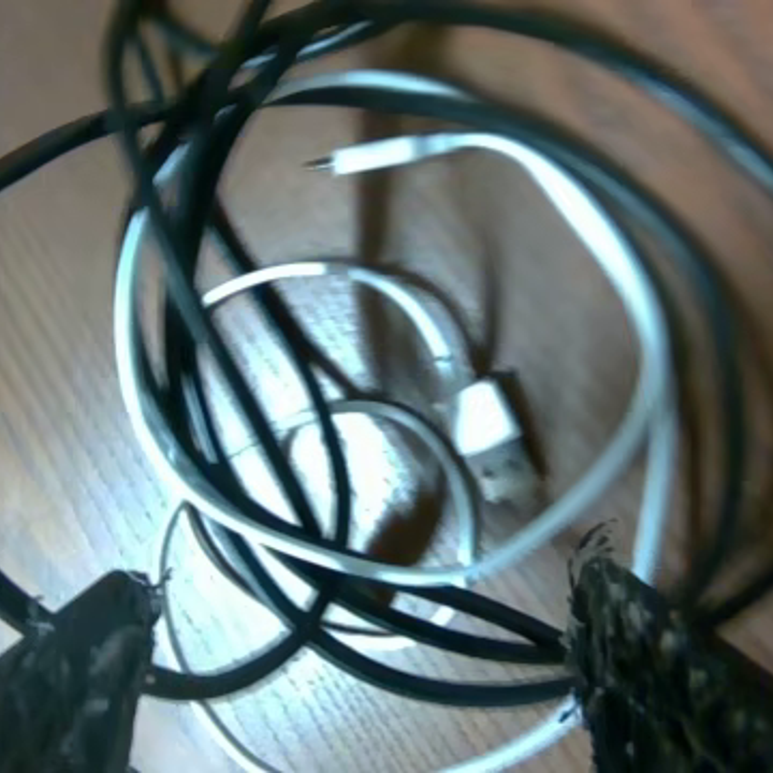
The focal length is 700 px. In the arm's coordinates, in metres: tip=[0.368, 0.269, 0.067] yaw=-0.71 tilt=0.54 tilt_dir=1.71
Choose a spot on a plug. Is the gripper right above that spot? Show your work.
Plug: at (484, 421)
Where the gripper would land: (476, 508)
Error right in the image ~ 0.002 m
Error up in the image ~ 0.022 m
Image right, in the arm's axes = (cos(yaw), sin(yaw)) = (cos(-0.71), sin(-0.71)) = (0.758, -0.652)
Image up, in the arm's axes = (-sin(yaw), cos(yaw)) = (0.652, 0.758)
Move = error right * image right + error up * image up = 0.002 * (0.758, -0.652) + 0.022 * (0.652, 0.758) = (0.016, 0.015) m
Goal = tip + move = (0.368, 0.269) + (0.016, 0.015) = (0.384, 0.284) m
Length of the move = sqrt(0.016**2 + 0.015**2) = 0.022 m
Lined up (within 0.02 m)? 0.022 >= 0.02, so no
